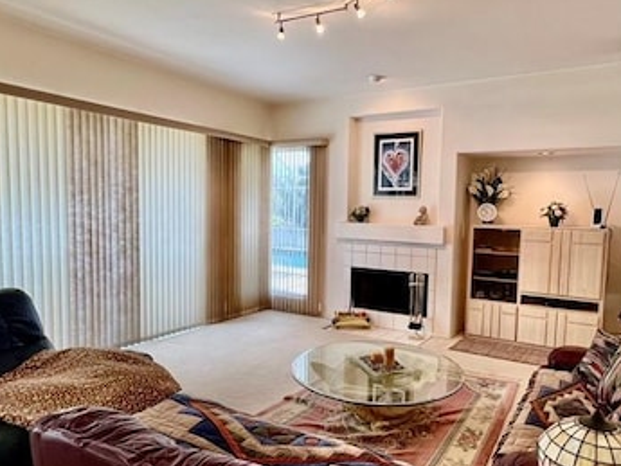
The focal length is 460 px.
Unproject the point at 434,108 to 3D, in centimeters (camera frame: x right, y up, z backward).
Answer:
(141, 138, -519)

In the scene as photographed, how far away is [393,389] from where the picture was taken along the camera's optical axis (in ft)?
9.50

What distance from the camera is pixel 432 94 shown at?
516 centimetres

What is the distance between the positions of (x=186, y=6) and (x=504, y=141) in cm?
327

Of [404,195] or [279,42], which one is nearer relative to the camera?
[279,42]

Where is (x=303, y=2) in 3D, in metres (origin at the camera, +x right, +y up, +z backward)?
(-0.04, 1.54, -3.17)

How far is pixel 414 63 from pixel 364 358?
282 centimetres

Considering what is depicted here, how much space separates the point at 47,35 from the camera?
385cm

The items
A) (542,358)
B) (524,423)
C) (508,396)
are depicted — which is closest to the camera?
(524,423)

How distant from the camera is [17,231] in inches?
154

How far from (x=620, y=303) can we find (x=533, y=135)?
1.98 meters

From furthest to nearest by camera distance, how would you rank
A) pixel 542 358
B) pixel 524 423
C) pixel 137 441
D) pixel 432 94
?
pixel 432 94, pixel 542 358, pixel 524 423, pixel 137 441

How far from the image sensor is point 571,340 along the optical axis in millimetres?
4596

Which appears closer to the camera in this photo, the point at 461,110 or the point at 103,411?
the point at 103,411

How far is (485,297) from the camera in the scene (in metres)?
5.16

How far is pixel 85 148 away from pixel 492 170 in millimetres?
4163

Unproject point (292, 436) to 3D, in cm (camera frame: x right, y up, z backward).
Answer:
(-7, -89, -201)

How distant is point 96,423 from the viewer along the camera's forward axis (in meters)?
1.52

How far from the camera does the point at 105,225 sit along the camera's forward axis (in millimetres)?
4557

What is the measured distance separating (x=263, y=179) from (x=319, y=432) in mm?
4154

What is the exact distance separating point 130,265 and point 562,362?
3.99 meters

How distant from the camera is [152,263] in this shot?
511 centimetres

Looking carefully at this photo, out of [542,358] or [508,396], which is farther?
[542,358]
